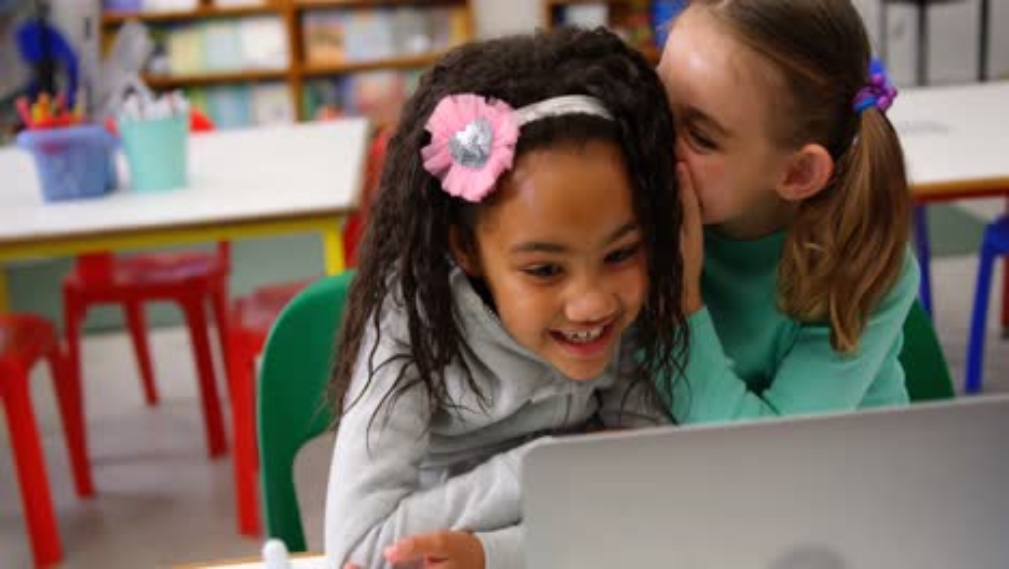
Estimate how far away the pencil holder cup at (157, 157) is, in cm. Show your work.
Opposite edges: (152, 119), (152, 191)
Actual size ≈ 13.7 cm
Apparent size = 191 - 119 = 72 px
Focal length ≈ 1240 px
Depth = focal length * actual size / apparent size = 1240 * 13.7 / 72 = 235.9 cm
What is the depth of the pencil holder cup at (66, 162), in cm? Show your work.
Opposite edges: (15, 143), (116, 143)
Actual size ≈ 18.9 cm
Apparent size = 116 - 15 = 101 px
Depth = focal length * actual size / apparent size = 1240 * 18.9 / 101 = 232.0 cm
